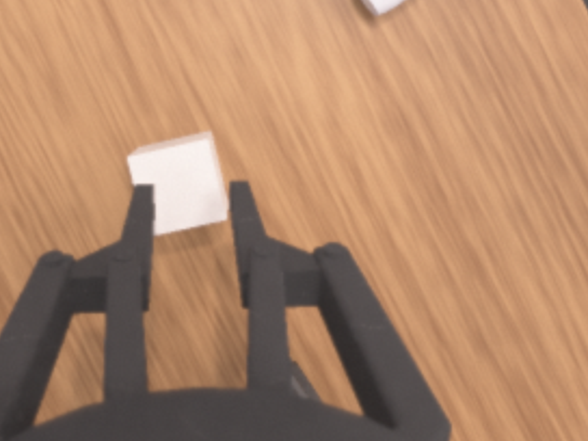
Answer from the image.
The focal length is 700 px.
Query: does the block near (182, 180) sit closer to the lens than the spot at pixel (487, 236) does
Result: Yes.
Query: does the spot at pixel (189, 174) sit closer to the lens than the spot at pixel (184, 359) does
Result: Yes.
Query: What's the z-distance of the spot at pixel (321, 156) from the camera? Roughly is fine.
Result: 0.25 m.
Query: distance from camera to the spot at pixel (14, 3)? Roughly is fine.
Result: 0.23 m.
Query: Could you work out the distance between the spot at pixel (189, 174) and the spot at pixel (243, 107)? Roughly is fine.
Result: 0.04 m.
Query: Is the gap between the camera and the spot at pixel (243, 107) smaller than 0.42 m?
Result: Yes.
